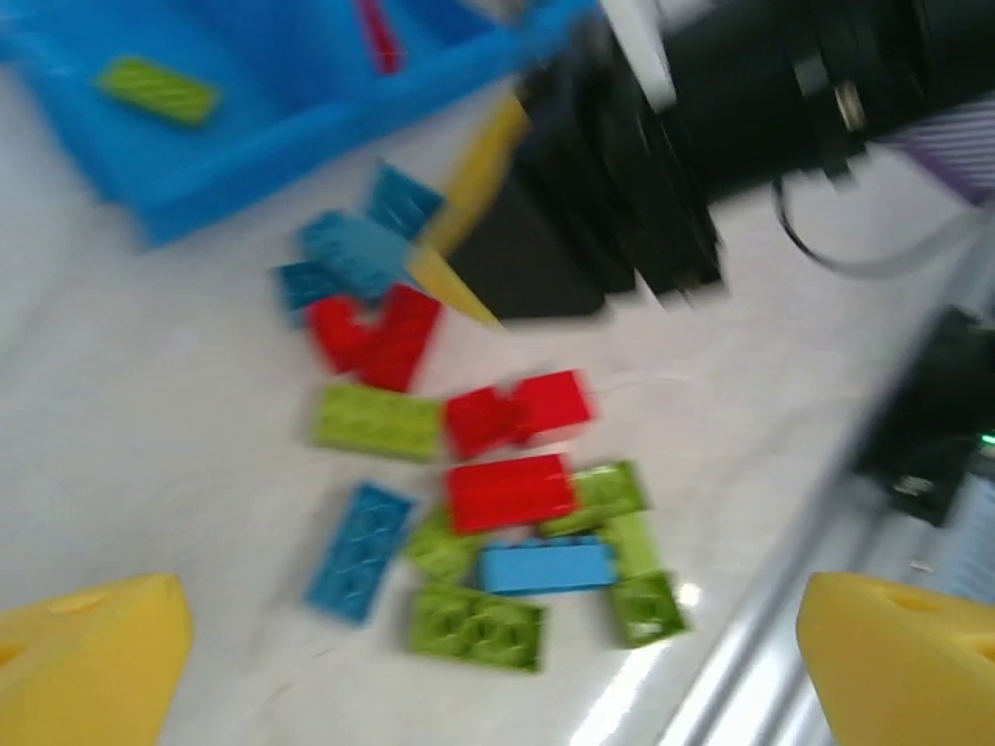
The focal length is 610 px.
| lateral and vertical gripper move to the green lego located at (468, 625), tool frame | left 1.0 cm; down 15.9 cm |
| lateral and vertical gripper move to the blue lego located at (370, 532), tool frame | left 5.7 cm; down 12.4 cm |
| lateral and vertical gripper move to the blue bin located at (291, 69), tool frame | left 12.5 cm; up 7.8 cm |
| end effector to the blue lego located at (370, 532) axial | 16.2 cm |
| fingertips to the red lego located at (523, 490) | 21.7 cm |
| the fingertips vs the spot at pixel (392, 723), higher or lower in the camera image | higher |
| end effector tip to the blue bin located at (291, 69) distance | 39.3 cm |
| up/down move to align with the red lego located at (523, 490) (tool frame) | down 11.5 cm |
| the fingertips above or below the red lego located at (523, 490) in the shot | below |
